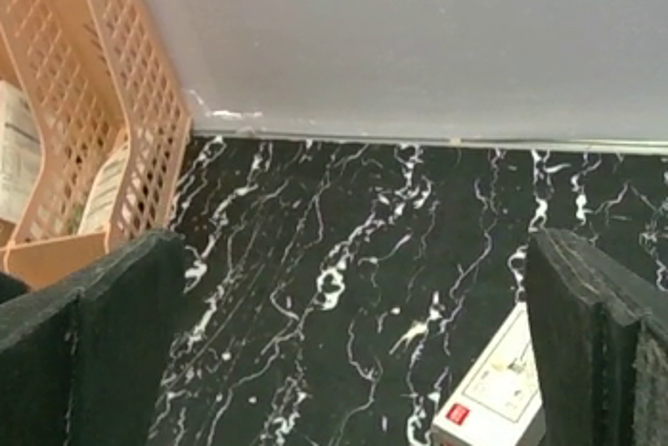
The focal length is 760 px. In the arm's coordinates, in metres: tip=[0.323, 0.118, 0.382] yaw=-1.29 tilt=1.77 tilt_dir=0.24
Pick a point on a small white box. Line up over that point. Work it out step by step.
Small white box: pixel (489, 427)
Where the gripper would land: below the image
Gap right in the image ≈ 0.011 m
Gap up in the image ≈ 0.151 m
Image right, in the arm's axes = (cos(yaw), sin(yaw)) = (cos(-1.29), sin(-1.29)) = (0.277, -0.961)
Image up, in the arm's axes = (-sin(yaw), cos(yaw)) = (0.961, 0.277)
Move = gap right × image right + gap up × image up = 0.011 × (0.277, -0.961) + 0.151 × (0.961, 0.277) = (0.148, 0.031) m
Goal = tip + move = (0.323, 0.118) + (0.148, 0.031) = (0.471, 0.149) m
Distance to move = √(0.148² + 0.031²) = 0.151 m
Lined up before moving (within 0.02 m)? 0.151 ≥ 0.02, so no
